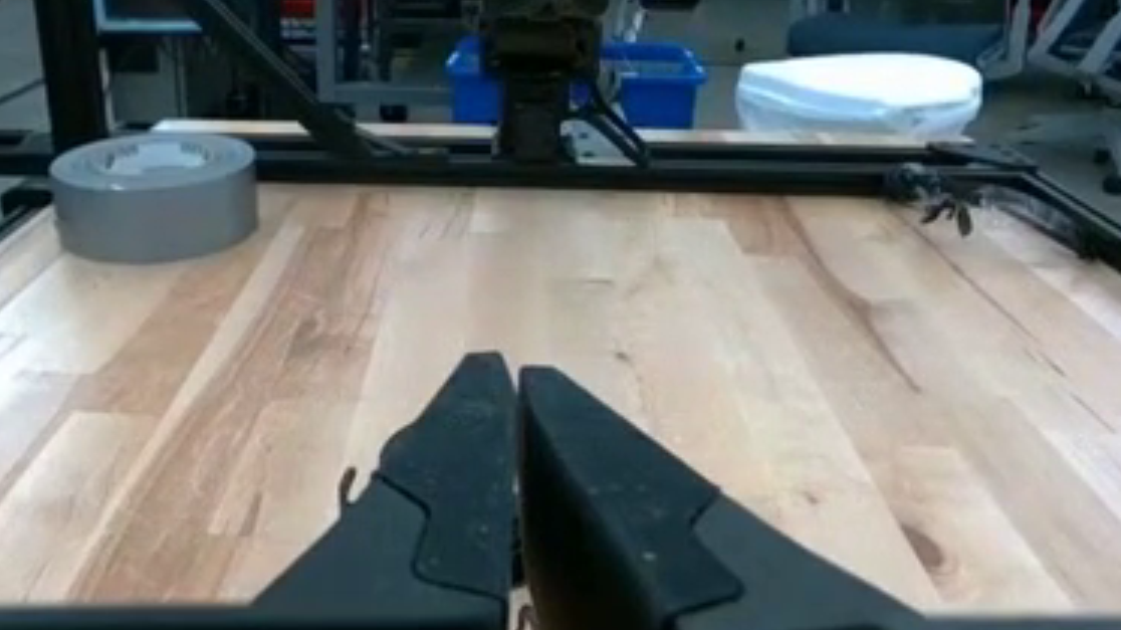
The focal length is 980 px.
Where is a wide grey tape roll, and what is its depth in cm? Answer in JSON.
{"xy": [155, 194], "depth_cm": 60.8}
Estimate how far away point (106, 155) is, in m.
0.68
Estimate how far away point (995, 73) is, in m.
2.71
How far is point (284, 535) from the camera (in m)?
0.37
